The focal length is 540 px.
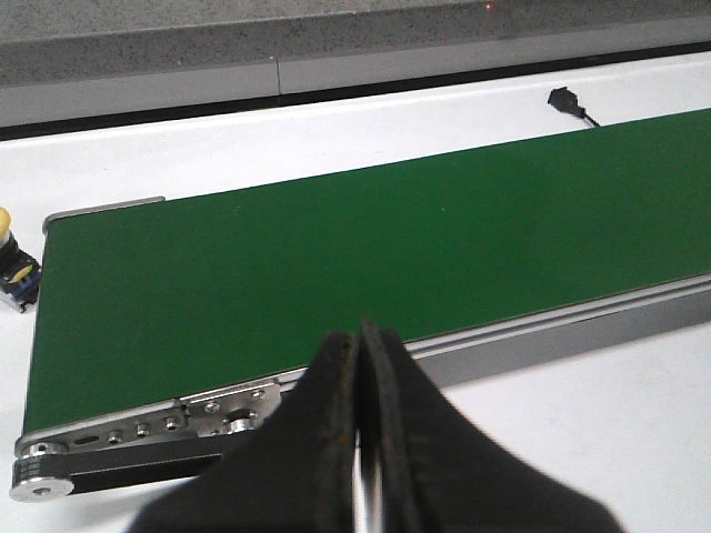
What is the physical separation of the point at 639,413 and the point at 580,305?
0.295 ft

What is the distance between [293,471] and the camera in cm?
6.6

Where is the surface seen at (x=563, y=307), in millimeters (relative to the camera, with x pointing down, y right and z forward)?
(39, 125, 330)

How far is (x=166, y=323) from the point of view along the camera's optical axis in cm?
31.7

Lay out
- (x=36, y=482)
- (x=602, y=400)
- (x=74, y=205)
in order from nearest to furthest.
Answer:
(x=36, y=482) → (x=602, y=400) → (x=74, y=205)

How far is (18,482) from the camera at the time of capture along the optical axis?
10.09 inches

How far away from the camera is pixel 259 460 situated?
0.068m

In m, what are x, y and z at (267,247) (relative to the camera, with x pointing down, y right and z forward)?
(0.003, -0.058, 0.355)

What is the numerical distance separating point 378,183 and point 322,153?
0.137 meters

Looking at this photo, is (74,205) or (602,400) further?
(74,205)

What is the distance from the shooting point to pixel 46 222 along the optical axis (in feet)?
1.214

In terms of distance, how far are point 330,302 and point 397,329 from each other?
1.71 inches

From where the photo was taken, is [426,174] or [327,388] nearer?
[327,388]

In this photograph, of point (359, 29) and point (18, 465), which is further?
point (359, 29)

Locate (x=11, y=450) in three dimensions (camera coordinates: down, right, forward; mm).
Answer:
(128, -211, 336)

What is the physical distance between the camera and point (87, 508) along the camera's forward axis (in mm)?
315

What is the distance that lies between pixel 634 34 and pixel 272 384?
0.568 meters

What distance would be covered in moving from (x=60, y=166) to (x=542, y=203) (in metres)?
0.418

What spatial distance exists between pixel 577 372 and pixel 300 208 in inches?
8.69

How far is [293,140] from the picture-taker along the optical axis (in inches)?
20.85

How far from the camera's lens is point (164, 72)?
20.06 inches

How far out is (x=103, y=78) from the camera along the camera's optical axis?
0.501m

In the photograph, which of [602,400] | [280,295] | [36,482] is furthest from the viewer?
[602,400]
